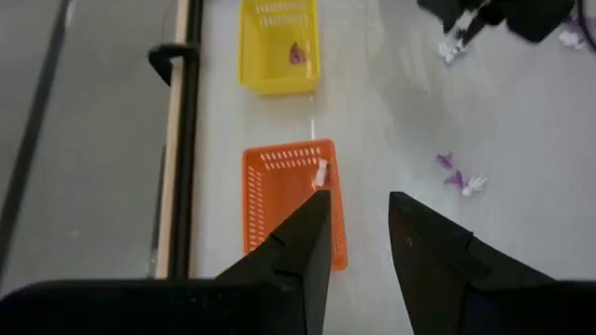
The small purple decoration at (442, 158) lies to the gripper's right.
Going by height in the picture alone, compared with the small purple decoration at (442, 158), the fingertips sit lower.
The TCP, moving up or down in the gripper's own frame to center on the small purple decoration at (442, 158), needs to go 4.7 inches down.
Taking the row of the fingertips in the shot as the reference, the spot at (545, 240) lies below it.
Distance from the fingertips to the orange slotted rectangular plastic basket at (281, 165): 14.4 inches.
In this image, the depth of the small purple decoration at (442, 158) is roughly 18.4 inches.
